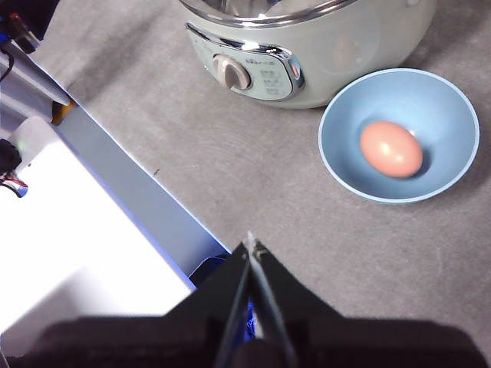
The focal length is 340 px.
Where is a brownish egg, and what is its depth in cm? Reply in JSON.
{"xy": [391, 149], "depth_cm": 29.8}
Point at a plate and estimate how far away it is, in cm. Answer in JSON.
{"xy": [341, 158], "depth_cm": 32.0}
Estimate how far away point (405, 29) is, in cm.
29.1
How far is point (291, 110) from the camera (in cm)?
38.4
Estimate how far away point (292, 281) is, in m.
0.097
